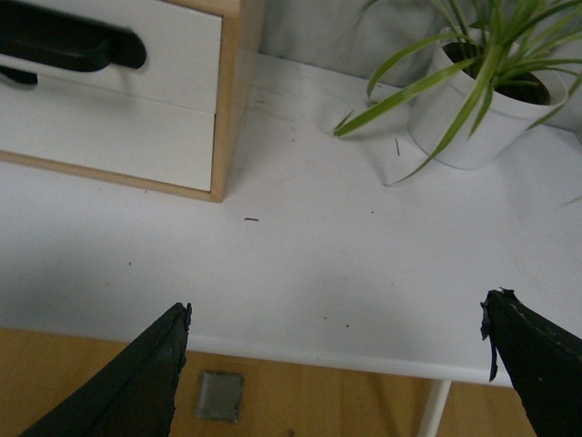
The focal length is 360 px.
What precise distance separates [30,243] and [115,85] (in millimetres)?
169

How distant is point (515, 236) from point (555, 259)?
56mm

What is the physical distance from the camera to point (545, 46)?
1.480ft

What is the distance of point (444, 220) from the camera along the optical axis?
46.2 centimetres

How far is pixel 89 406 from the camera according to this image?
2.57 inches

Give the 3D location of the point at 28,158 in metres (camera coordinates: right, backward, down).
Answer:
(-0.267, -0.365, -0.065)

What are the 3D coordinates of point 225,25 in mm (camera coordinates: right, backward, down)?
(-44, -244, -133)

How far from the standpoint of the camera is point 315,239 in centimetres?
39.9

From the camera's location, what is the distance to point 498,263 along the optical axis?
17.32 inches

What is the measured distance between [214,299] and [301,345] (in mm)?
90

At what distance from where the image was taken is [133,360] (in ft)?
0.25

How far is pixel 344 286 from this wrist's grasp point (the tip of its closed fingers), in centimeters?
27.9

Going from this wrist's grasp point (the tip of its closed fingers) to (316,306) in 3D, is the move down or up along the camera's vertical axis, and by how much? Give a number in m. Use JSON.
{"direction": "down", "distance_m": 0.059}

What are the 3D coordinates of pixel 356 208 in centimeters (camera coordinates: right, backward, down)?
(8.0, -44.3, -1.8)

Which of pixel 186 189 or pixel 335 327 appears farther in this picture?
pixel 186 189

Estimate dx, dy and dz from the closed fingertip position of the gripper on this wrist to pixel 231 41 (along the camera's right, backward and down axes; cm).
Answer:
(-5.0, -15.1, -14.9)

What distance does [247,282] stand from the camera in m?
0.35

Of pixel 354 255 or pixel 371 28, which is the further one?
pixel 371 28

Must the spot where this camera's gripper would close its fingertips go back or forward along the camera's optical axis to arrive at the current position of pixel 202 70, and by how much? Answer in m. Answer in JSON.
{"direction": "forward", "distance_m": 0.167}

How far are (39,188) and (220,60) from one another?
240 millimetres

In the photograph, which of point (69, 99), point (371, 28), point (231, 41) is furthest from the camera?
point (371, 28)

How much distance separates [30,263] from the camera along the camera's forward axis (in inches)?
12.49

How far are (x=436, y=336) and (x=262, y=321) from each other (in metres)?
0.18

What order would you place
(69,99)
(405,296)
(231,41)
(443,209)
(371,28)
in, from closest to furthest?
(231,41)
(69,99)
(405,296)
(443,209)
(371,28)

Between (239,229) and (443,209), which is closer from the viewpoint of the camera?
(239,229)

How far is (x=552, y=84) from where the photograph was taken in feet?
1.57

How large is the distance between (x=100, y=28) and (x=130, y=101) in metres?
0.06
